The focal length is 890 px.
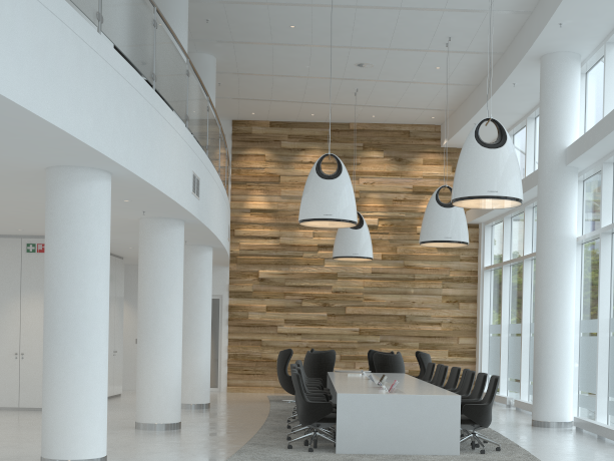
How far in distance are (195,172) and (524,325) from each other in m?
8.51

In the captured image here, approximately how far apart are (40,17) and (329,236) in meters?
15.1

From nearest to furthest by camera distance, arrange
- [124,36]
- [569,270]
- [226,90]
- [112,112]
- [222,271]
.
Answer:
[112,112], [124,36], [569,270], [226,90], [222,271]

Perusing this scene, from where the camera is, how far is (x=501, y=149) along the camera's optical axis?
10.7 metres

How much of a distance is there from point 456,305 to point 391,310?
5.32 ft

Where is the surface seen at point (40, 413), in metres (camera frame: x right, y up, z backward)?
(-4.58, -3.14, -15.27)

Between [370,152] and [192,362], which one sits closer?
[192,362]

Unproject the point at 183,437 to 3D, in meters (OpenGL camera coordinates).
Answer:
(-1.69, -2.82, -12.00)

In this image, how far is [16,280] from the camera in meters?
16.0

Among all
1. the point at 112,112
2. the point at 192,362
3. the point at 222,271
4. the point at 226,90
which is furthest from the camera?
the point at 222,271

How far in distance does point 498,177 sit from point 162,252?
16.9ft

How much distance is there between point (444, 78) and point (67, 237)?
11.0 m

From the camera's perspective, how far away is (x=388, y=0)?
569 inches

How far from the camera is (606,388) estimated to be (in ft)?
44.0

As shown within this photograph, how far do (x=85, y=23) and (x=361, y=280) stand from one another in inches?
565

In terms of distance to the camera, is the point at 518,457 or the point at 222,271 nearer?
the point at 518,457

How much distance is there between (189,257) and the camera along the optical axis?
16.9m

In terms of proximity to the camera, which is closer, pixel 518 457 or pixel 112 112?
pixel 112 112

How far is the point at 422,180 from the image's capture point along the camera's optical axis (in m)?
22.2

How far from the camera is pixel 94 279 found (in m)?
9.32

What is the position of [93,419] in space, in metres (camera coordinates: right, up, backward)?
(-2.21, -1.95, -9.16)

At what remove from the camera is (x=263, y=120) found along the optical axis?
2248 cm

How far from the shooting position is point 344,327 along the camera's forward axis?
71.6ft
